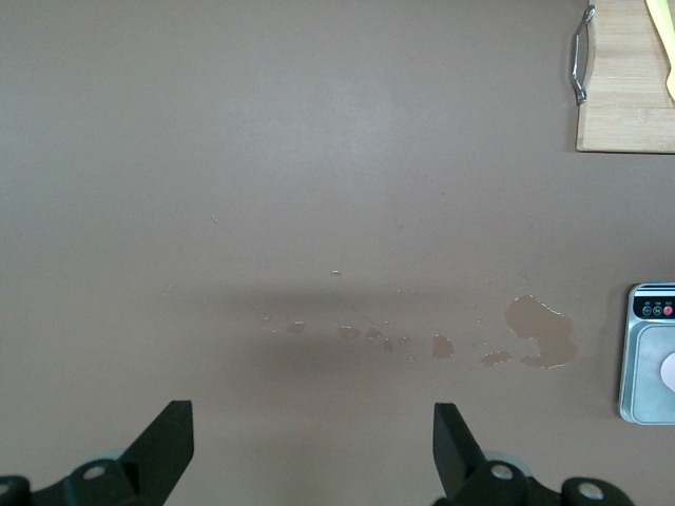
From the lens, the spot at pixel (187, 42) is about 51.9 cm away.
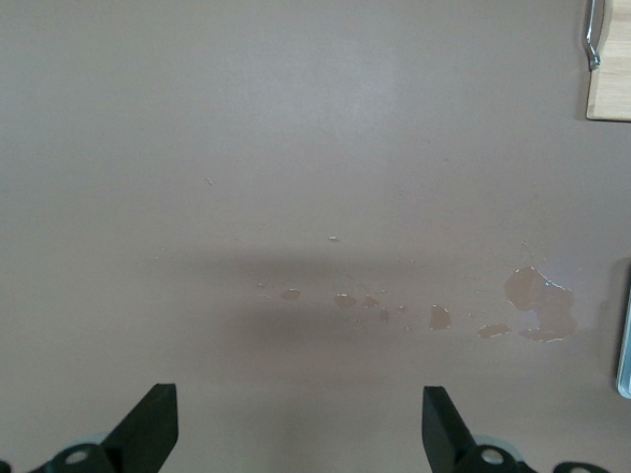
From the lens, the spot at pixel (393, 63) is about 51.8 cm away.
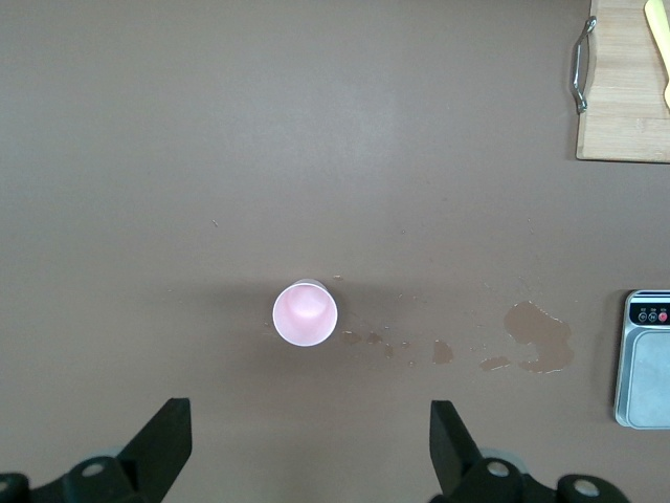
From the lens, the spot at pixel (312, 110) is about 52.5 cm away.
